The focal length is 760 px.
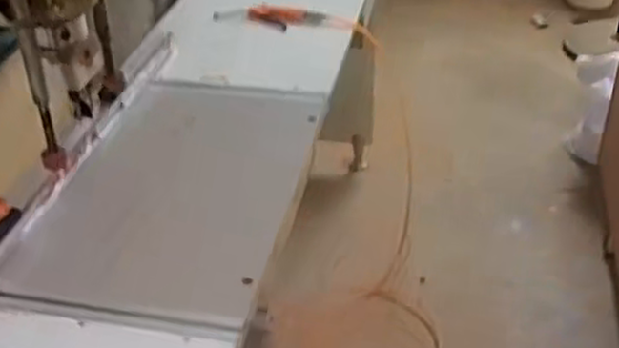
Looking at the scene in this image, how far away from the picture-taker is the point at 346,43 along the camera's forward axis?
5.737 feet

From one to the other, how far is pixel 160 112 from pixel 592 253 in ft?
6.12

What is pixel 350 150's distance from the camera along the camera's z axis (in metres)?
2.63

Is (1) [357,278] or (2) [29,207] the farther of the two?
(1) [357,278]

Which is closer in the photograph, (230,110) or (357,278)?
(230,110)

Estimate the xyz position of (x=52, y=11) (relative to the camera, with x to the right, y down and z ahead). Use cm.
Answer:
(-36.8, -23.3, 107.8)

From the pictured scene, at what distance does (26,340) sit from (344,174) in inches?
64.24

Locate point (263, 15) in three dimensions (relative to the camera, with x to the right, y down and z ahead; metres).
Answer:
(-0.111, -0.379, 1.820)

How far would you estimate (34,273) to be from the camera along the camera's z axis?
113.4 centimetres

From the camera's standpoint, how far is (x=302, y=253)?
82.50 inches

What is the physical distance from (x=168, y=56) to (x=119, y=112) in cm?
23.1

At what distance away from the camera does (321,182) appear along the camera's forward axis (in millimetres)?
2428

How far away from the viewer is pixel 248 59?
1621 mm

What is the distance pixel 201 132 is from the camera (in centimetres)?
141.5

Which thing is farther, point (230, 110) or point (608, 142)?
point (608, 142)

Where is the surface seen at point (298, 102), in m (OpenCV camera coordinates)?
(-0.023, -0.140, 1.484)

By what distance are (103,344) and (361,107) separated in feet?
5.84

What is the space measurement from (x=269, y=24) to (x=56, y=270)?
862mm

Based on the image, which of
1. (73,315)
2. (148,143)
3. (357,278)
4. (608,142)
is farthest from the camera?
(608,142)

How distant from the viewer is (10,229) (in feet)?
3.73

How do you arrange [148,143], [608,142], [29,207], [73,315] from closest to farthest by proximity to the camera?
[73,315]
[29,207]
[148,143]
[608,142]

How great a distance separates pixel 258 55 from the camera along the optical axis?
1649mm

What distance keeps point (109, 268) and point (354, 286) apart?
3.138 feet
